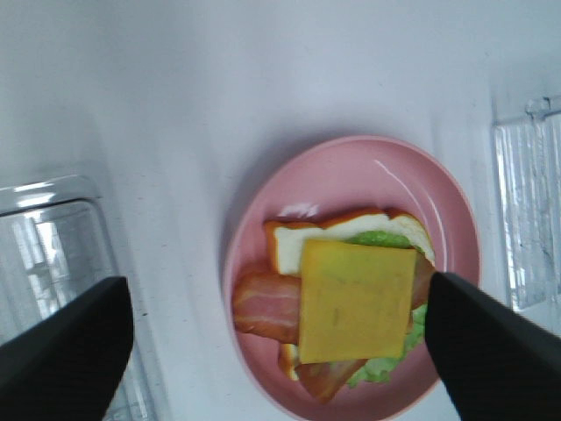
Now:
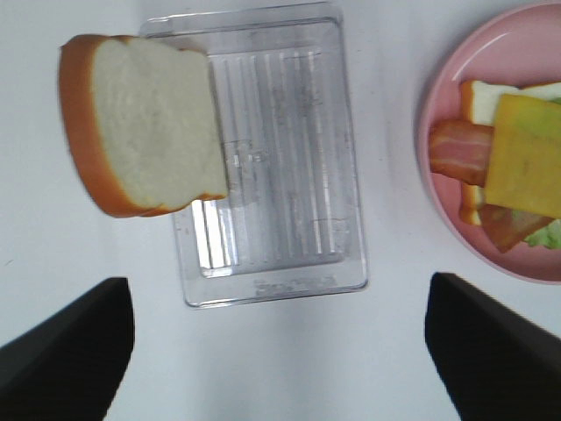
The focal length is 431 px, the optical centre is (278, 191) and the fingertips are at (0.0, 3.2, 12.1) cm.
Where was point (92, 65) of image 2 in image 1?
out of view
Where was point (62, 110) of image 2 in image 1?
out of view
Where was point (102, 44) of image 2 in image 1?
out of view
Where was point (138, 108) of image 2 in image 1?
out of view
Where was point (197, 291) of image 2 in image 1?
out of view
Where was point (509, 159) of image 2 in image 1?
[319, 310]
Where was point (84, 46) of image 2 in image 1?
out of view
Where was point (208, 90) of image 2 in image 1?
out of view
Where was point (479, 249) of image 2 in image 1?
[295, 409]
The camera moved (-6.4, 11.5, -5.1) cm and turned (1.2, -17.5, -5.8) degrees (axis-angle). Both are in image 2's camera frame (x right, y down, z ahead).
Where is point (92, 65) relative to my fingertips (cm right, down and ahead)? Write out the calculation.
Match in image 1: out of view, so can't triangulate
Depth by eye ≈ 20.2 cm
Right of the camera ≈ -8.6 cm
Down from the camera ≈ -5.8 cm
Offset = (right, down, depth) - fingertips = (-8.6, -5.8, 20.2) - (0.0, 3.2, 12.1) = (-8.6, -9.0, 8.1) cm
Would the fingertips close on that exact spot? no
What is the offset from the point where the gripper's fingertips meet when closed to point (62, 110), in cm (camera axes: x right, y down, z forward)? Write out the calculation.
Match in image 1: out of view, so can't triangulate
Depth by eye ≈ 20.1 cm
Right of the camera = (x - centre x) * depth / focal length = (62 - 278) * 20.1 / 431 = -10.1 cm
Down from the camera = (y - centre y) * depth / focal length = (110 - 191) * 20.1 / 431 = -3.8 cm
Offset = (right, down, depth) - fingertips = (-10.1, -3.8, 20.1) - (0.0, 3.2, 12.1) = (-10.1, -7.0, 8.0) cm
Would the fingertips close on that exact spot? no
